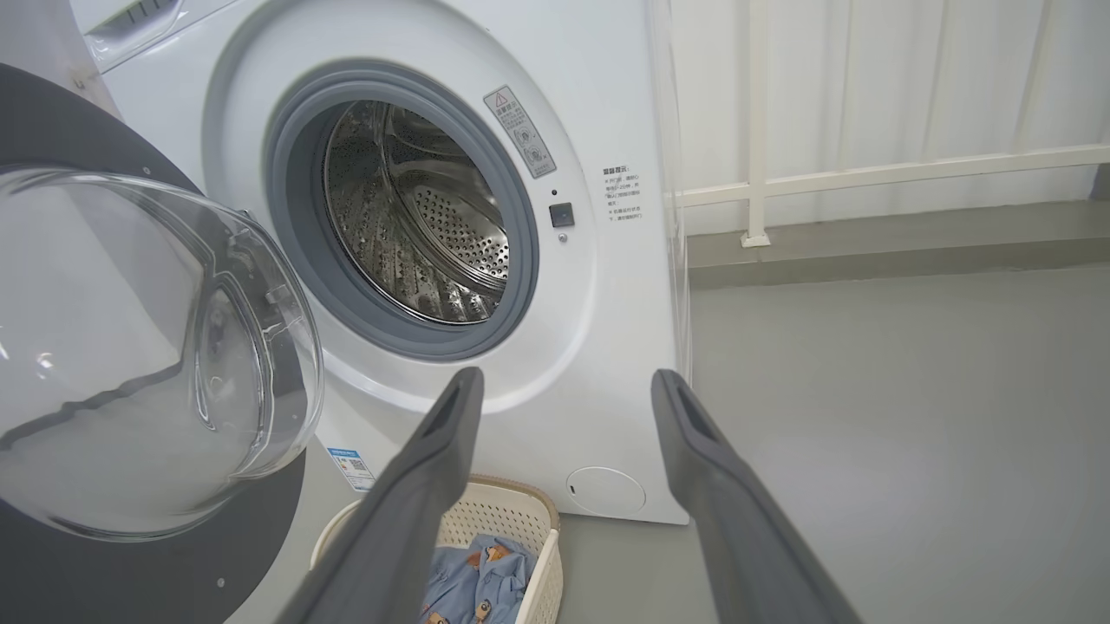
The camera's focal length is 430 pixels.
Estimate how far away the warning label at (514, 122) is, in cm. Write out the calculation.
Physical span ~ 7.8 cm
Endpoints: (495, 91), (547, 172)
Span in the image = sqrt((547 - 495)**2 + (172 - 91)**2) = 96 px
Depth = focal length * physical span / span in the image = 430 * 7.8 / 96 = 34.9 cm
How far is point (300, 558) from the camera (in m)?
0.641
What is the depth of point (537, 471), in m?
0.567
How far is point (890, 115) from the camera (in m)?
0.940
